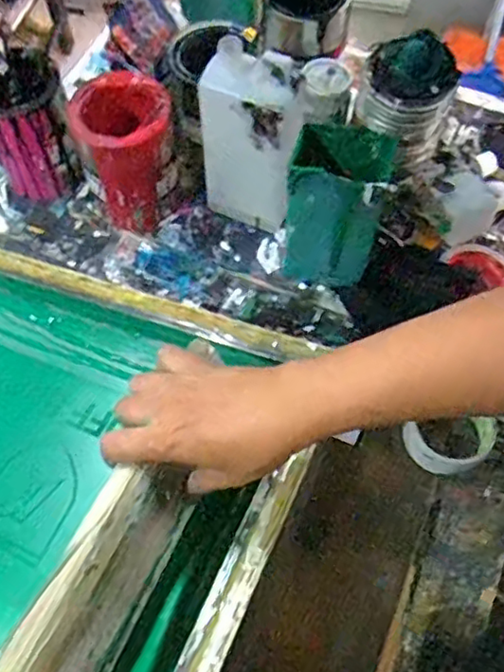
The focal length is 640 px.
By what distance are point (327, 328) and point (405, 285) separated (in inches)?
3.93

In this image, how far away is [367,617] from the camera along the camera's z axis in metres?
0.61

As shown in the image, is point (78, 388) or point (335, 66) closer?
point (78, 388)

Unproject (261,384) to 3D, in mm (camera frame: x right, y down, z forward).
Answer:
(6, 33, 437)

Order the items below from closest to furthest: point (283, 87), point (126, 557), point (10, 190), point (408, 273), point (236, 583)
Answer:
point (126, 557) → point (236, 583) → point (283, 87) → point (408, 273) → point (10, 190)

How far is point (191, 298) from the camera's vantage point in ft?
2.49

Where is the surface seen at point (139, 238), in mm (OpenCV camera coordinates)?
(-139, -121, 787)

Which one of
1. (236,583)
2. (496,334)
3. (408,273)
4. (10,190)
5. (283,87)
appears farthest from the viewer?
(10,190)

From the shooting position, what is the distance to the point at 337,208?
63.4cm

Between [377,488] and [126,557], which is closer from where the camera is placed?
[126,557]

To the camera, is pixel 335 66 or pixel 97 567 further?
pixel 335 66

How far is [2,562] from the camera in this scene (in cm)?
58.2

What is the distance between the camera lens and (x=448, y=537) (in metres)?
0.64

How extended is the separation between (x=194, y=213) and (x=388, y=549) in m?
0.45

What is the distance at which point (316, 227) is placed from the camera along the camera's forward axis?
2.174 feet

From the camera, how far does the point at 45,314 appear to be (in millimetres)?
710

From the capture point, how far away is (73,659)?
405 mm

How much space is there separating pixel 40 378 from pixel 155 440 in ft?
1.00

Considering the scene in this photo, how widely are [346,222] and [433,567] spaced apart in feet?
1.15

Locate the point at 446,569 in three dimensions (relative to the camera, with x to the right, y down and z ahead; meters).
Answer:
(0.190, 0.228, 0.621)

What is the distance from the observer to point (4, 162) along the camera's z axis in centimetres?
79.5

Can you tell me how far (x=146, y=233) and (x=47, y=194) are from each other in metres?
0.15

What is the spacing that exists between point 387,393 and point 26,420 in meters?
0.42
